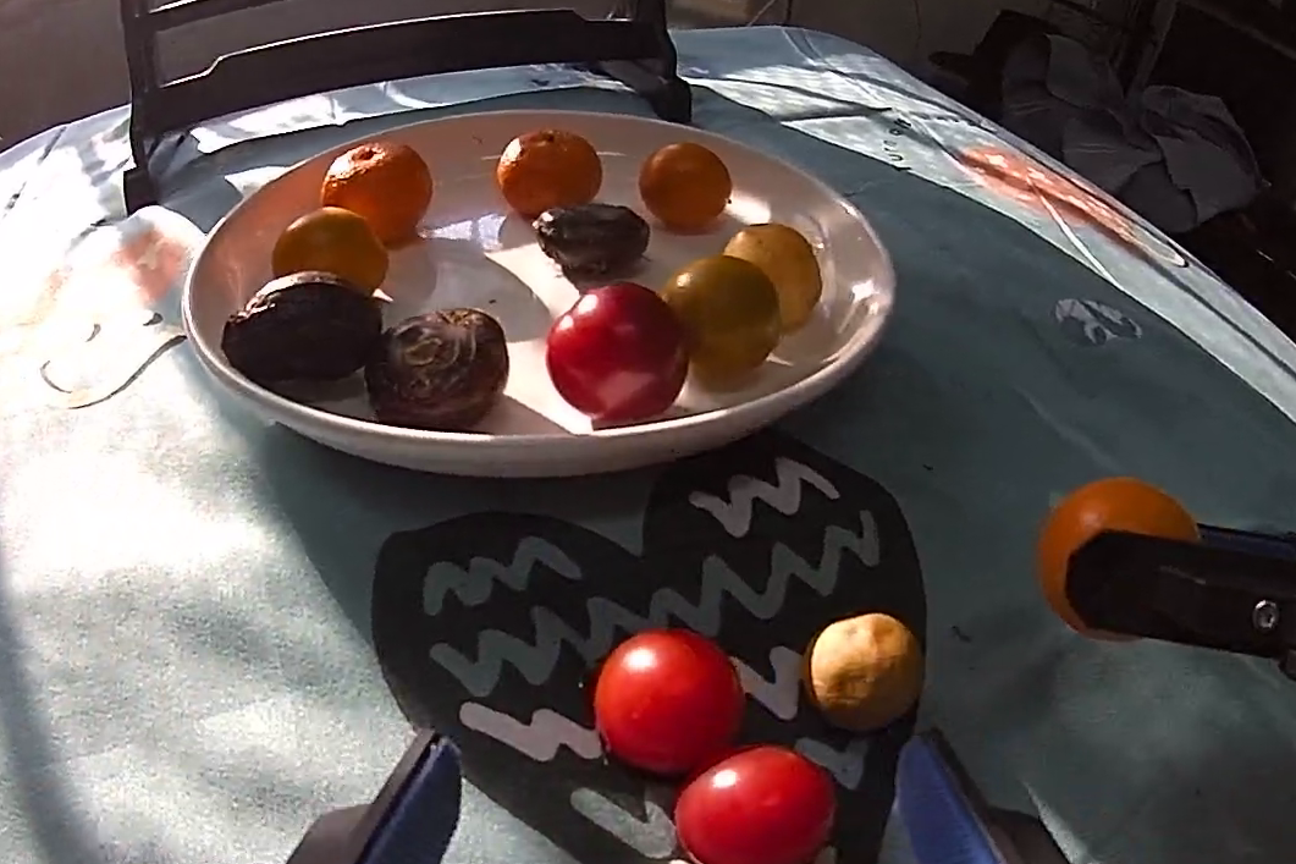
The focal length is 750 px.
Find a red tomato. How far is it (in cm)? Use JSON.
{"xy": [666, 686], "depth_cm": 14.7}
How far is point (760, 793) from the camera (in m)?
0.14
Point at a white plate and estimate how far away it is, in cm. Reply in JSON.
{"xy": [476, 256], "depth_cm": 28.1}
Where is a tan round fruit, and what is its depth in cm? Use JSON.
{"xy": [862, 664], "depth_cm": 16.0}
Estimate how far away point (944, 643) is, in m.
0.19
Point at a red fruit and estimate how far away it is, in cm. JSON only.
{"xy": [618, 355], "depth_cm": 19.6}
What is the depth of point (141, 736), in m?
0.14
